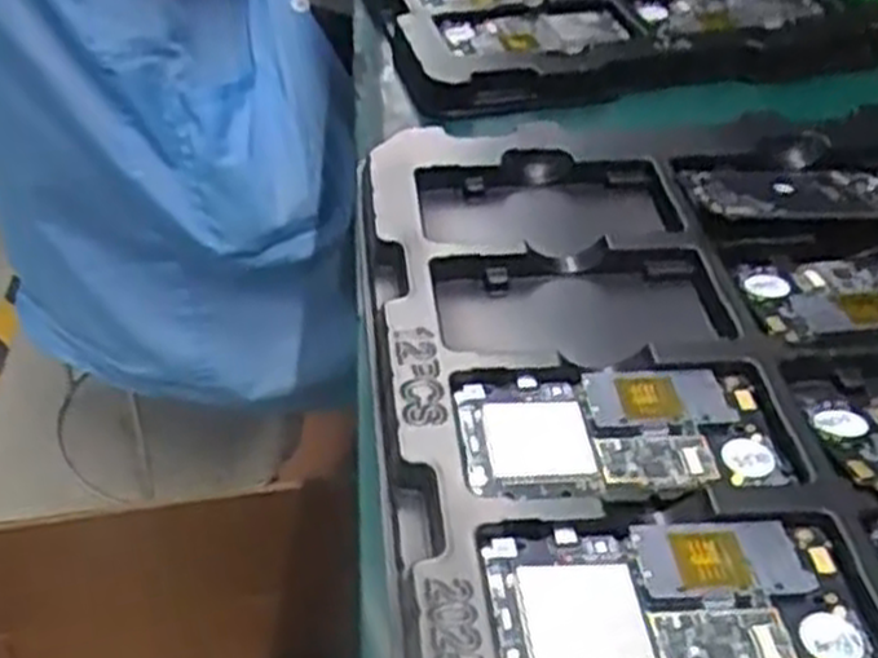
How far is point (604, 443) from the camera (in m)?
0.417
